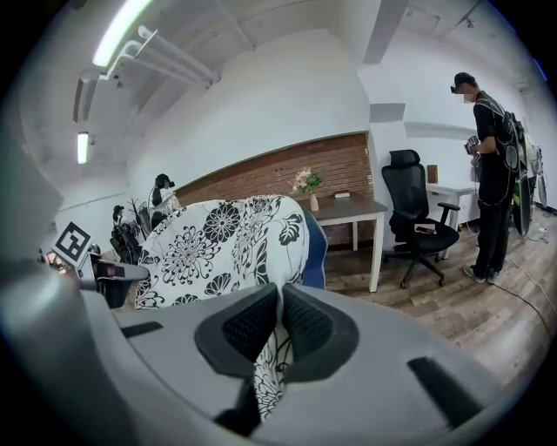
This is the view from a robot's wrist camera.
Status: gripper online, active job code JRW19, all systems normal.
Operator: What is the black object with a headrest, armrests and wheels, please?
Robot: An office chair
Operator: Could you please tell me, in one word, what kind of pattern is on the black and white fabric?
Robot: Floral
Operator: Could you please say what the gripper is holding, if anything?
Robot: The black and white cloth
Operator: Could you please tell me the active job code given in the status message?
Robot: JRW19
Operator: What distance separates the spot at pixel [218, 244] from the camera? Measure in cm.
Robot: 22
